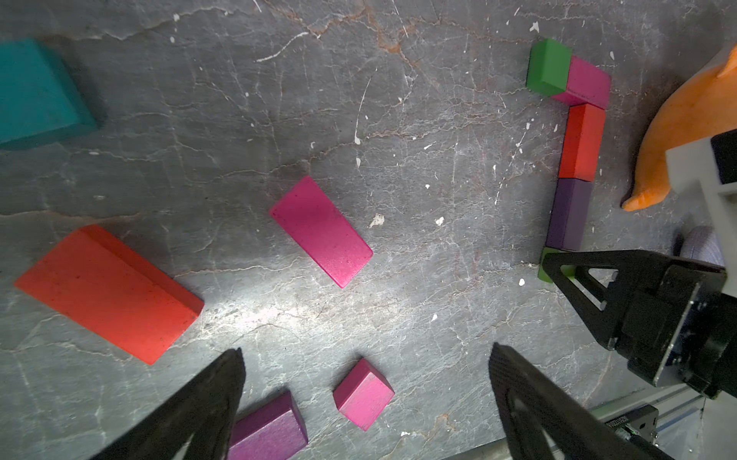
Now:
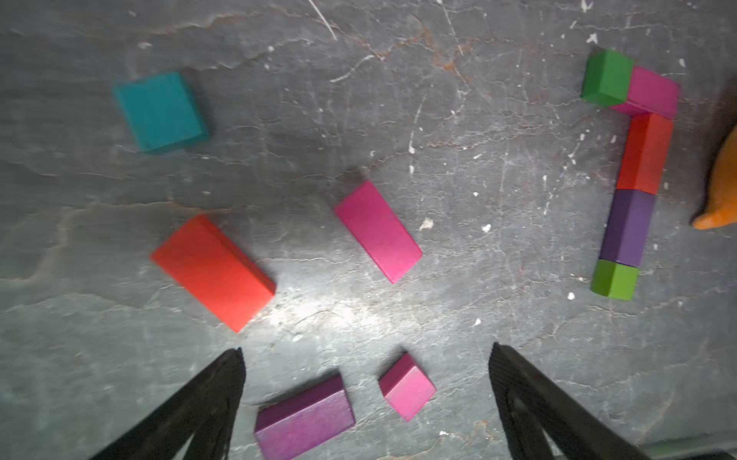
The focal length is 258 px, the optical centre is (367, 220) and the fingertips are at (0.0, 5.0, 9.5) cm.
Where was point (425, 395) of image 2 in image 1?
[383, 399]
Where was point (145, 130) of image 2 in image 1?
out of view
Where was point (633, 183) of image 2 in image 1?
[573, 171]
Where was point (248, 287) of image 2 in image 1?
[165, 308]
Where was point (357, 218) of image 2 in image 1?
[298, 218]
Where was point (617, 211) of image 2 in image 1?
[560, 198]
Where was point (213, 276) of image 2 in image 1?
[114, 300]
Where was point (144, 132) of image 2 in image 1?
out of view
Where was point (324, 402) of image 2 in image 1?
[270, 427]
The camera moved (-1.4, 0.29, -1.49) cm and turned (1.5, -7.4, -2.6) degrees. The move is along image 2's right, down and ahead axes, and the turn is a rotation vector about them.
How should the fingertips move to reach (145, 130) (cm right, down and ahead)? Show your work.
In image 1: out of view, so can't triangulate
Estimated depth: about 12.7 cm
Right of the camera: about -10.9 cm
Down from the camera: about -4.2 cm
Offset = (right, down, depth) - fingertips = (-10.9, -4.2, 12.7) - (0.0, 5.0, 9.5) = (-10.9, -9.2, 3.2) cm
Between the fingers? no
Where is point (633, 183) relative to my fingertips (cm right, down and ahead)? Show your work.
In image 1: (573, 171)
Lens distortion: small
Corrected for the turn = (573, 171) rotated by (-1.5, 7.4, 2.6) degrees = (635, 184)
Shift in x = 635 - 633 = 2 px, too small to triangulate
Estimated depth: about 21.6 cm
Right of the camera: about 22.4 cm
Down from the camera: about -2.9 cm
Offset = (right, down, depth) - fingertips = (22.4, -2.9, 21.6) - (0.0, 5.0, 9.5) = (22.4, -7.9, 12.1) cm
Between the fingers? no
